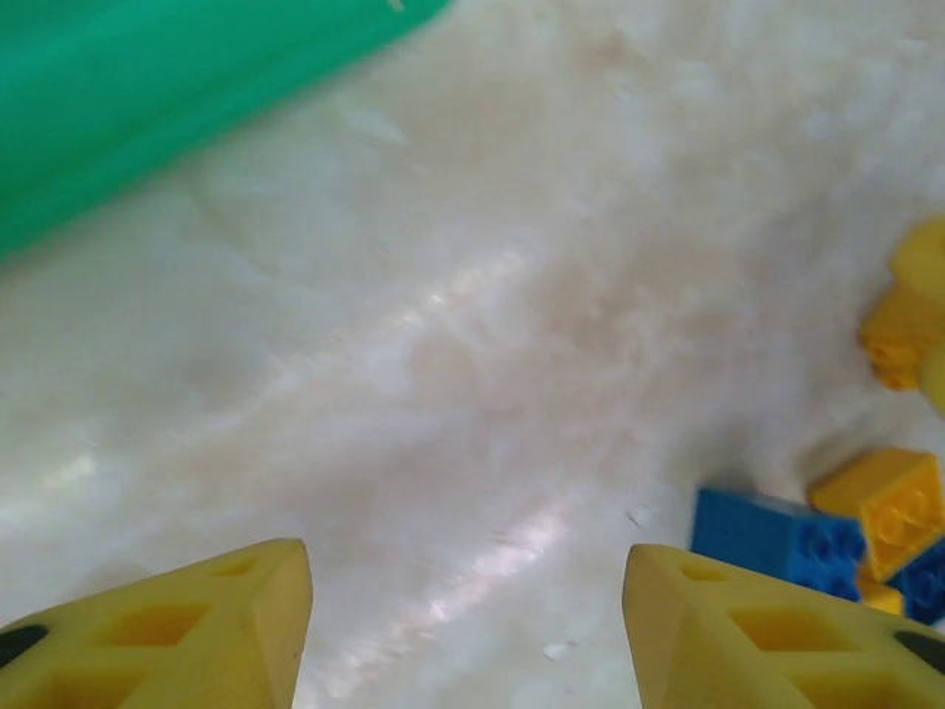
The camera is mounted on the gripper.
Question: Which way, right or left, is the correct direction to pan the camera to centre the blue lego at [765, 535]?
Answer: Right

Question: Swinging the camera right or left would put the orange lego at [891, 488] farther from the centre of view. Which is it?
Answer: Left

